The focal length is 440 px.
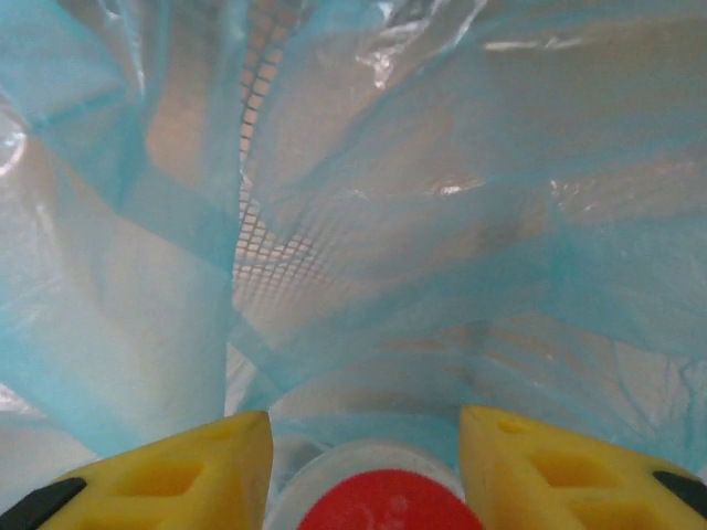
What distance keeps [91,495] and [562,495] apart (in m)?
0.064

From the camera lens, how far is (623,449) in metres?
0.069

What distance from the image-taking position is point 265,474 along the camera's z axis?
8.9 cm

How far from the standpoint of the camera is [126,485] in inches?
2.54

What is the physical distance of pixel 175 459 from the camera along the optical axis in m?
0.070

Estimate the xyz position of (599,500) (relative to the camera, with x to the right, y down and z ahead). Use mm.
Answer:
(32, 30, 57)

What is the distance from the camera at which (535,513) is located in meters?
0.056

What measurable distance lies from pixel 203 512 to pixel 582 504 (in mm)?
50

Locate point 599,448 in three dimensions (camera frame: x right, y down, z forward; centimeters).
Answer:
(3.9, 2.9, 6.9)

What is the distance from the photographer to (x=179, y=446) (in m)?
0.073

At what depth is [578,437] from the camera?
0.236 feet

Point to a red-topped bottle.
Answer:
(376,501)

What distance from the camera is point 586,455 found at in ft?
0.225
